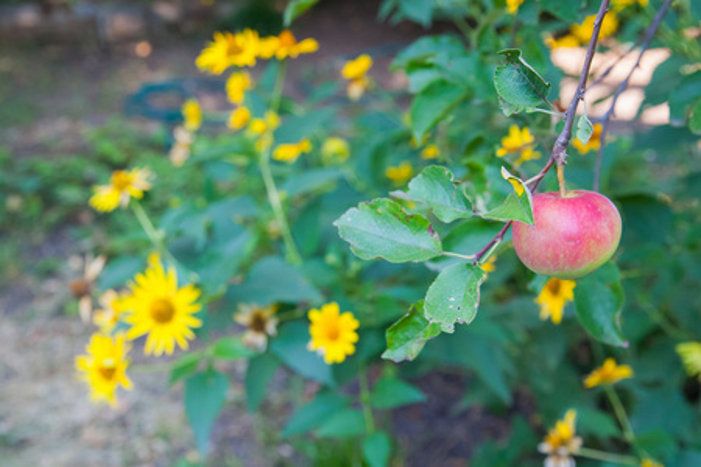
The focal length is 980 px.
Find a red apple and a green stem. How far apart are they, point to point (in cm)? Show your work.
Red apple: at (569, 234), depth ≈ 49.3 cm
Green stem: at (271, 181), depth ≈ 98.4 cm
Offset in the image plane ≈ 19.7 cm
Depth offset = 98.4 - 49.3 = 49.1 cm
Distance = √(offset in the image plane² + depth offset²) = √(19.7² + 49.1²) = 52.9 cm
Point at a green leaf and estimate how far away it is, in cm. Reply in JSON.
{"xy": [388, 232], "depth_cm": 53.4}
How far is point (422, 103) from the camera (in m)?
0.703
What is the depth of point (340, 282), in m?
0.912
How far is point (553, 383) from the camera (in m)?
1.132
